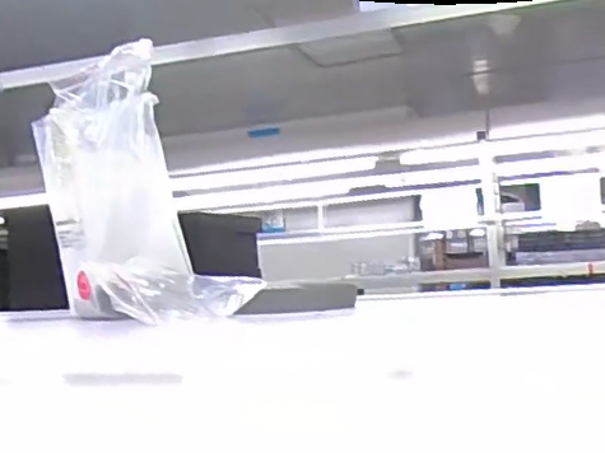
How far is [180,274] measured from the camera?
2.221ft

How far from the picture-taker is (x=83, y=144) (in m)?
0.605

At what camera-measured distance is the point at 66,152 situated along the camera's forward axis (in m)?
0.633

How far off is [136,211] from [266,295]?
0.459 ft

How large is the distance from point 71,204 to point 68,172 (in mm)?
27

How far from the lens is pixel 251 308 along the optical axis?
1.935 ft

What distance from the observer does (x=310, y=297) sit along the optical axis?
621mm

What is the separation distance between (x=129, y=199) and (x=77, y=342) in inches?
5.05

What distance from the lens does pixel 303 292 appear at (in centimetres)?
61.9

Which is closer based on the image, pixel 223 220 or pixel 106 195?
pixel 106 195

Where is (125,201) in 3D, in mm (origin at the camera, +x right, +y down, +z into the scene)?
(-150, -21, 628)

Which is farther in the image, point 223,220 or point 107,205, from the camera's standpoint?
point 223,220

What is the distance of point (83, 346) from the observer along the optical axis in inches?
24.83

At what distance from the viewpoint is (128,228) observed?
24.83 inches

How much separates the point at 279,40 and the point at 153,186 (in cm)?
53.1

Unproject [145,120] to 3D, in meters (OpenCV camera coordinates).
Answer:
(-0.137, -0.093, 0.648)

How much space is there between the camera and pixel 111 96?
609 mm

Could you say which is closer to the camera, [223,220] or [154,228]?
[154,228]

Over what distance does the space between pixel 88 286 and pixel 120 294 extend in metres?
0.083

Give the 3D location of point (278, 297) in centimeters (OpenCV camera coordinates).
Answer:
(-2.0, 5.7, 60.6)
